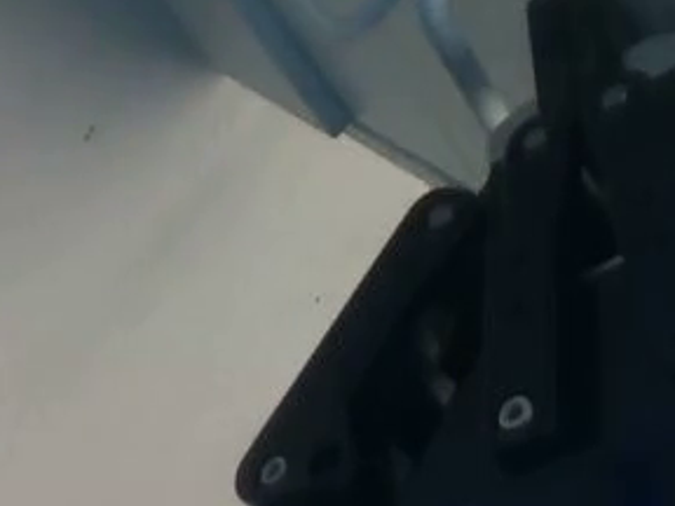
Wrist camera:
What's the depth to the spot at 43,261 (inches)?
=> Around 22.8 inches
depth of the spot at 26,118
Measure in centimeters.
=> Around 54.7 centimeters
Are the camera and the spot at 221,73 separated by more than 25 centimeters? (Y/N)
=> Y
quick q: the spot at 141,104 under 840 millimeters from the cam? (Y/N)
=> Y
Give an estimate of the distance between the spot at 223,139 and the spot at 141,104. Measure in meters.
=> Around 0.045 meters
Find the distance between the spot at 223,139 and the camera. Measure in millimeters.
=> Around 605 millimeters
